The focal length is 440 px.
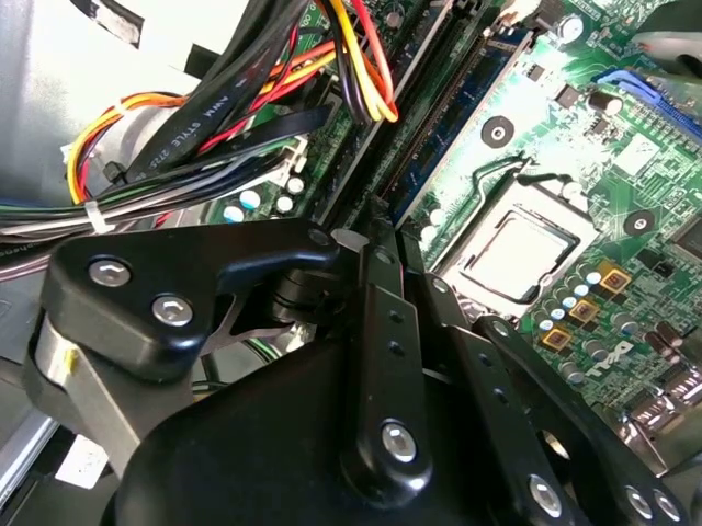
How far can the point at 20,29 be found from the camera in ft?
0.518

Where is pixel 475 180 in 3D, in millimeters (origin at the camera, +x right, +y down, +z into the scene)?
(49, -31, 167)

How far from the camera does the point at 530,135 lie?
0.159 metres

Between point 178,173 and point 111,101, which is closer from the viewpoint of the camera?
point 178,173

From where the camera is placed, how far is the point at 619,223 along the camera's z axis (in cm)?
17.7

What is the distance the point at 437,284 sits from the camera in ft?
0.409

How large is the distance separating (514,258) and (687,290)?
0.087 m

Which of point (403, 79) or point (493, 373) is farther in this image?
point (403, 79)

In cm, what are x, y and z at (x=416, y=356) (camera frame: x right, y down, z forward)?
(1.3, 1.9, 8.5)

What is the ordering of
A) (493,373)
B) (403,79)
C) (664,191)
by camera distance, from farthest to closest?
(664,191)
(403,79)
(493,373)

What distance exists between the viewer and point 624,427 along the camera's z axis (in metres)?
0.234

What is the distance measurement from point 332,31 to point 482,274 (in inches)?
4.87

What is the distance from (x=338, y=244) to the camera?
113 mm

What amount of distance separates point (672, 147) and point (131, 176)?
7.32 inches

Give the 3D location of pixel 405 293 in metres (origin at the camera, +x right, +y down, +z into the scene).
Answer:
(0.016, 0.009, 0.123)

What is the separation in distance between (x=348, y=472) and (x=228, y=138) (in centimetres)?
8.3

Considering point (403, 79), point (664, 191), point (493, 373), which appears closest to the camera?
point (493, 373)

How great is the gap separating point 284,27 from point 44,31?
129 mm

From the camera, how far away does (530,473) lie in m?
0.068

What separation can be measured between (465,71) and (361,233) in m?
0.062

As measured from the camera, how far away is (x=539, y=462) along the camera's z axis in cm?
7.1

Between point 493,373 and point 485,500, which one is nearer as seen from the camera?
point 485,500

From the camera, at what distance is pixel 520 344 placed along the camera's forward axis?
11.5cm
